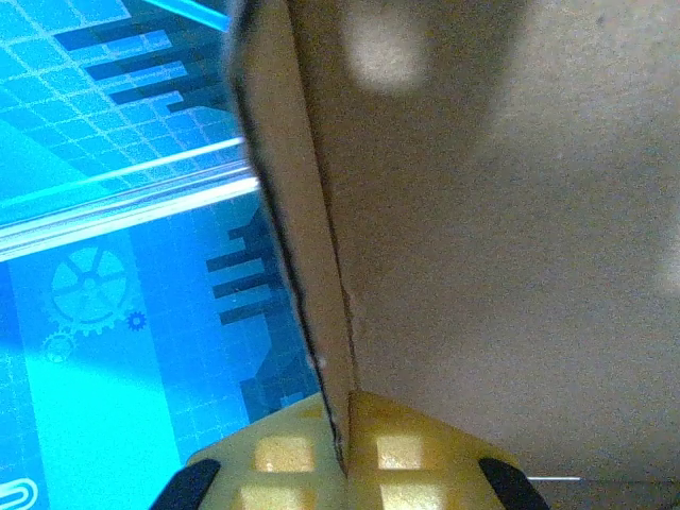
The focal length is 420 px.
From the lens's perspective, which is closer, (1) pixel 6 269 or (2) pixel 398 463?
(2) pixel 398 463

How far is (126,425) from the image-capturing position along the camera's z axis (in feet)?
2.009

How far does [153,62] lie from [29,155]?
21.4cm

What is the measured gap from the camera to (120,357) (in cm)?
62.9

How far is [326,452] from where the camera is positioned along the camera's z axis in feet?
0.218

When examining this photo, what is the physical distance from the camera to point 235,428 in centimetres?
61.7

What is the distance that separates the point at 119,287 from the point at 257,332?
0.749ft

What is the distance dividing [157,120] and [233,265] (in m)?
0.245

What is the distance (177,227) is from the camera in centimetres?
66.5

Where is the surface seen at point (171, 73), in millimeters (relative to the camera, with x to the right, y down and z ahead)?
(-175, -191, 425)

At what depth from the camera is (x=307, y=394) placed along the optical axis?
2.067ft

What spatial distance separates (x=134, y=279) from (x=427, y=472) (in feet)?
2.225

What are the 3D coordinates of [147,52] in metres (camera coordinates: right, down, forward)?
(-0.183, -0.195, 0.389)

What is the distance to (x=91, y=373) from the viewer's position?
62.3 centimetres

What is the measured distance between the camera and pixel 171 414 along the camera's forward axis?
617mm

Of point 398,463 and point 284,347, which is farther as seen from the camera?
point 284,347

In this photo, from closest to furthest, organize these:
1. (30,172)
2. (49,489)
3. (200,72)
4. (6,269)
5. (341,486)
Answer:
1. (341,486)
2. (200,72)
3. (30,172)
4. (49,489)
5. (6,269)

